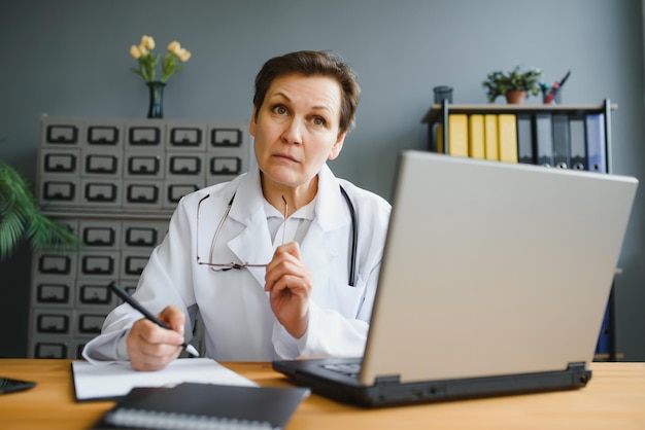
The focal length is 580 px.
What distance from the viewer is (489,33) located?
3.39 meters

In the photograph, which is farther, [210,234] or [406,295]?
[210,234]

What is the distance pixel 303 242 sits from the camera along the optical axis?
1.38m

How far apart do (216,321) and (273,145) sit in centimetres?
44

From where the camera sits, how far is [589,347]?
0.78m

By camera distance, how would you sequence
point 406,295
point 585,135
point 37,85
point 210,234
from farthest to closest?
point 37,85 > point 585,135 > point 210,234 > point 406,295

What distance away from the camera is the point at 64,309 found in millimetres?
2936

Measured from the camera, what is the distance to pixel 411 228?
0.59m

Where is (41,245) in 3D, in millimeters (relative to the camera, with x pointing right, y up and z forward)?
(-1410, -153, 2906)

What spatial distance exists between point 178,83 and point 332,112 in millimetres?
2269

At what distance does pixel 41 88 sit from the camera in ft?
11.3

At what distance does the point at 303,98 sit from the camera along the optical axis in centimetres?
137

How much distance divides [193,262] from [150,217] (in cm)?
171

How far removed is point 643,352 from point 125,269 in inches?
110

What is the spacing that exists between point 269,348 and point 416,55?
8.21ft

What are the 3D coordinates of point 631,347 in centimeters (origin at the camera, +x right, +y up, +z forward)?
(169, -73, 317)

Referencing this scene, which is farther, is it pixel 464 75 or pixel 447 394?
pixel 464 75

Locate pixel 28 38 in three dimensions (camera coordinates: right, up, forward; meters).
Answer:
(-1.76, 1.06, 3.46)

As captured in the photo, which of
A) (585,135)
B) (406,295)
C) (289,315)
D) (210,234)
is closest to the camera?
(406,295)

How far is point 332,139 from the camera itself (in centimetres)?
142

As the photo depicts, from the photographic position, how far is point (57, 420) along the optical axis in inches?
24.2

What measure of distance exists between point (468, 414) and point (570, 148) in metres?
2.55
